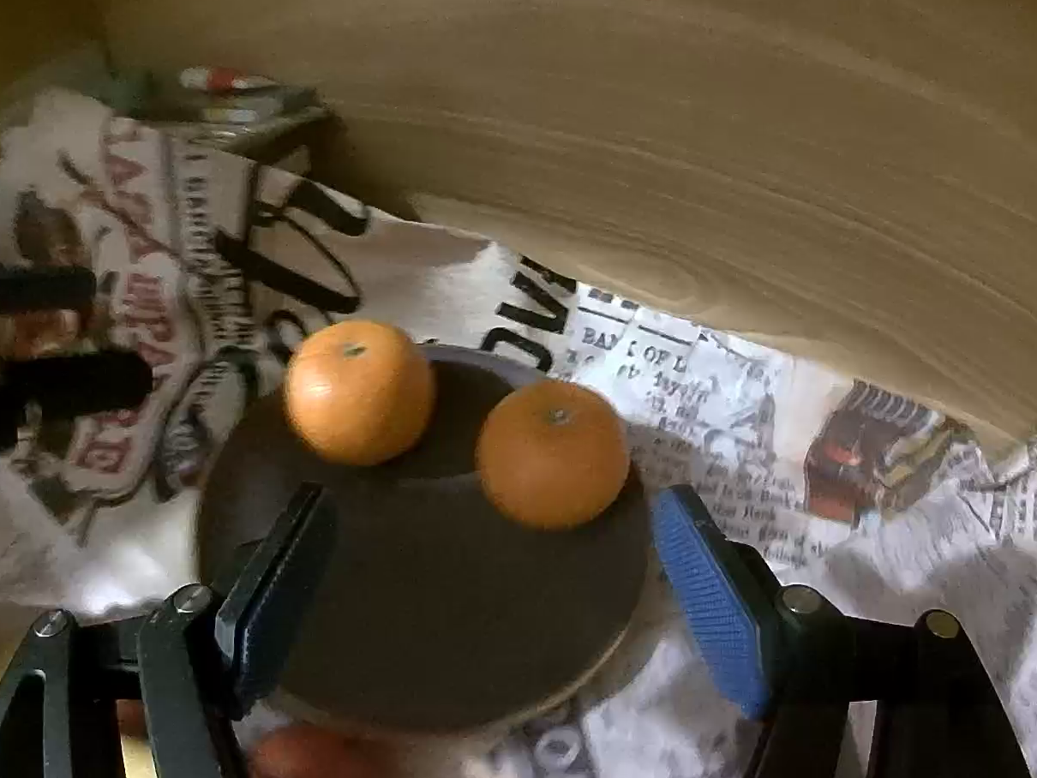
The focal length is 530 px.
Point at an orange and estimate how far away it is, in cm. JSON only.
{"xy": [553, 445], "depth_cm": 19.9}
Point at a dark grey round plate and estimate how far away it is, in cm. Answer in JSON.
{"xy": [448, 619], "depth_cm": 18.6}
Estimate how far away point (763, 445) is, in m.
0.27
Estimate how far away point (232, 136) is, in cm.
23.7
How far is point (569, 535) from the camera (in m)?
0.21
